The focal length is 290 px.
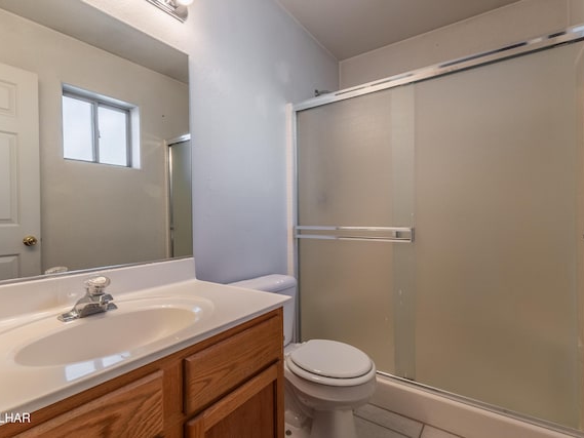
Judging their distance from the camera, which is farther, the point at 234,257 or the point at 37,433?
the point at 234,257

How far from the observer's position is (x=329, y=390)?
1.13m

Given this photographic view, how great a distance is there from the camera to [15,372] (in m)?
0.50

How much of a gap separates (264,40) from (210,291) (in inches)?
58.7

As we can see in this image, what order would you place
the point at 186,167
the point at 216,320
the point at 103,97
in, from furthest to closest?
the point at 186,167, the point at 103,97, the point at 216,320

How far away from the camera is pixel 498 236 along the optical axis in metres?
1.42

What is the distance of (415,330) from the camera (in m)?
1.64

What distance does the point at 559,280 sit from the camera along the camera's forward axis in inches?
51.2

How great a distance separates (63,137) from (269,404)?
3.45 ft

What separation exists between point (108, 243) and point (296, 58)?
1705 mm

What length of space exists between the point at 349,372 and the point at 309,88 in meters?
1.88

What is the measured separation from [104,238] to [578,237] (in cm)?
187

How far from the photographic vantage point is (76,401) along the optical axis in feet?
1.56

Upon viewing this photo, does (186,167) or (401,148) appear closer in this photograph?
(186,167)

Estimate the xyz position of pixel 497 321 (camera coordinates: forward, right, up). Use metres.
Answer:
(1.43, 0.98, -0.49)

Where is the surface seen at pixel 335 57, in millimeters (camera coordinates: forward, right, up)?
(2527, 366, 1386)

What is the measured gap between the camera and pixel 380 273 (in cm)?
174

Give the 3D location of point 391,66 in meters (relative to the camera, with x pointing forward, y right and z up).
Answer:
(2.40, 0.81, 1.24)

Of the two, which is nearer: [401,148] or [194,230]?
[194,230]

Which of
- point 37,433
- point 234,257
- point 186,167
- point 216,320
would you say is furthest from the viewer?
point 234,257

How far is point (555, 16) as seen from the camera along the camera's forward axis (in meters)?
1.86

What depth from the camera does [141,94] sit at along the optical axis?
1143mm

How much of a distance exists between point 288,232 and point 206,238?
72cm
